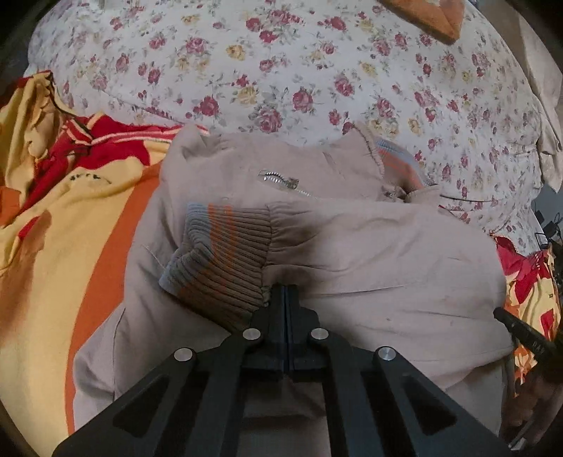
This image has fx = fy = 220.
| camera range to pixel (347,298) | 13.3cm |
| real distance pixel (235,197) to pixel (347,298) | 10.1cm |
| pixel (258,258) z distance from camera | 12.1cm |
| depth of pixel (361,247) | 13.9cm |
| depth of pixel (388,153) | 24.0cm |
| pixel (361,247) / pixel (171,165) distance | 14.3cm |
